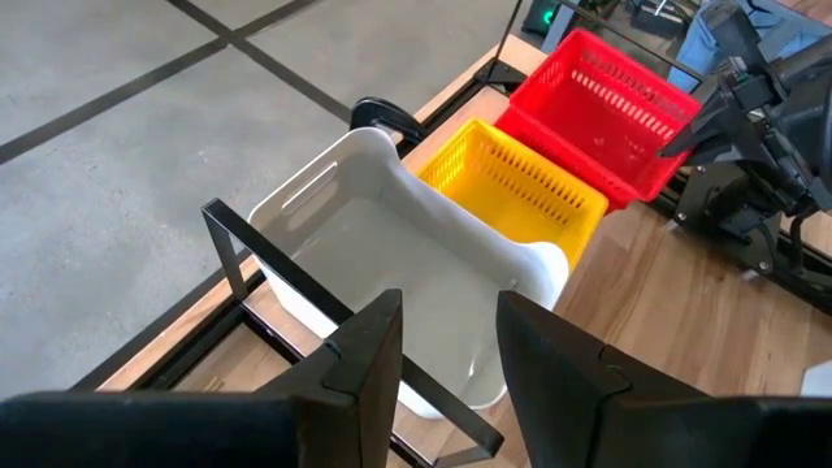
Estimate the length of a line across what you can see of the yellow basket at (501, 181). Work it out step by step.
True size ~ 17.1 cm
Edge pixels: (443, 146), (590, 237)
Size in the image = sqrt((590 - 443)**2 + (237 - 146)**2) = 173 px
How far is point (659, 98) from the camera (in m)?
0.52
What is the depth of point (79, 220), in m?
1.28
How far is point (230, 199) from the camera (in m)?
1.41
